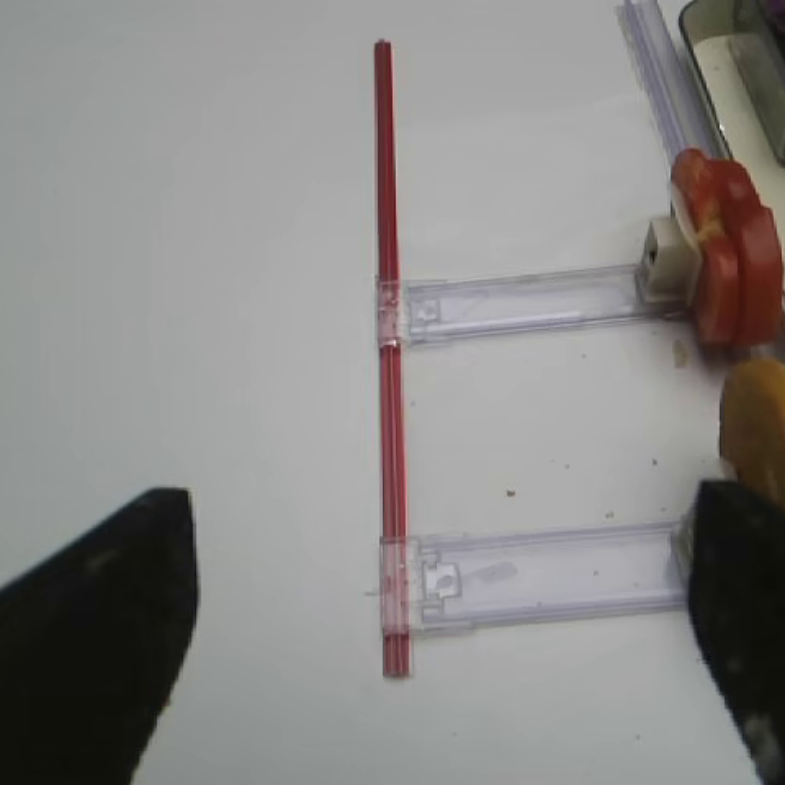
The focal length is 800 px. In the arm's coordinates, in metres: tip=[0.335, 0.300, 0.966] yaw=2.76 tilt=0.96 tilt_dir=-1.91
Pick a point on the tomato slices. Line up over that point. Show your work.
Tomato slices: pixel (726, 246)
Going straight down, the gripper lands at: (472, 741)
Offset right in the image ≈ 0.108 m
Offset up in the image ≈ 0.169 m
Image right, in the arm's axes = (cos(yaw), sin(yaw)) = (cos(2.76), sin(2.76)) = (-0.928, 0.372)
Image up, in the arm's axes = (-sin(yaw), cos(yaw)) = (-0.372, -0.928)
Move = offset right × image right + offset up × image up = 0.108 × (-0.928, 0.372) + 0.169 × (-0.372, -0.928) = (-0.163, -0.117) m
Goal = tip + move = (0.335, 0.300) + (-0.163, -0.117) = (0.172, 0.183) m
Distance to move = √((-0.163)² + (-0.117)²) = 0.201 m
Lined up before moving (within 0.02 m)? 0.201 ≥ 0.02, so no
